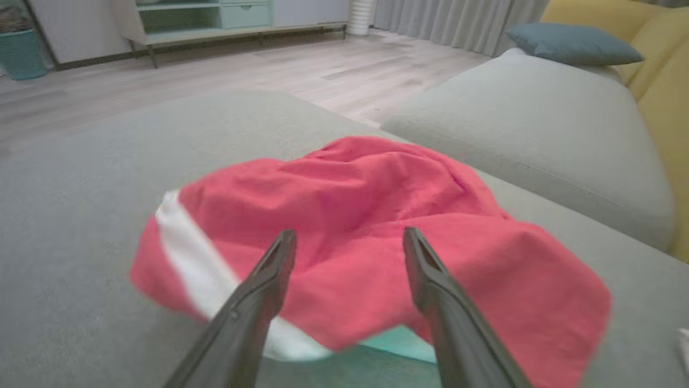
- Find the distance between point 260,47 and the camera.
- The depth is 226.6 centimeters.
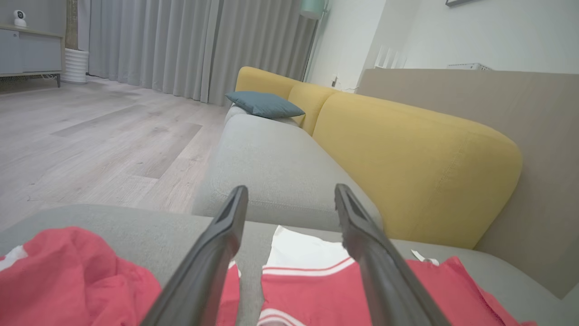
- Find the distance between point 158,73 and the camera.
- The depth is 316.5 centimeters.
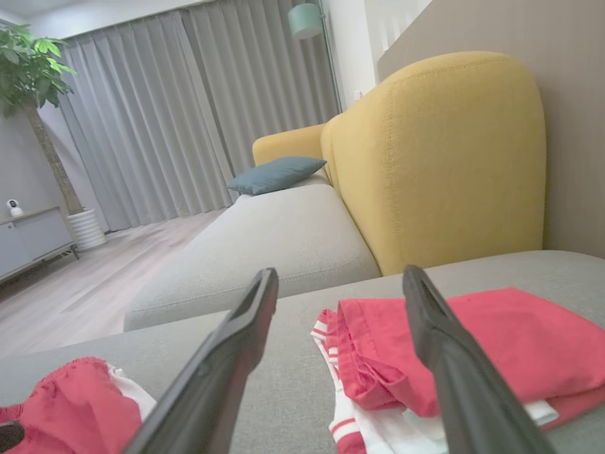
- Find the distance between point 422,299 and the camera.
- The depth is 8.5 centimeters.
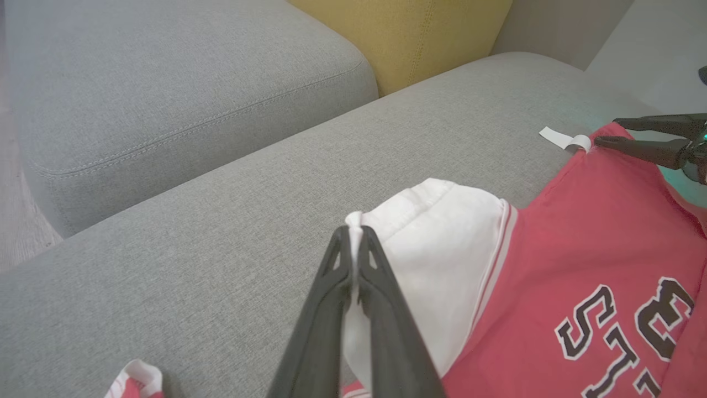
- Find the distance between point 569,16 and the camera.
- The depth is 52.2 centimeters.
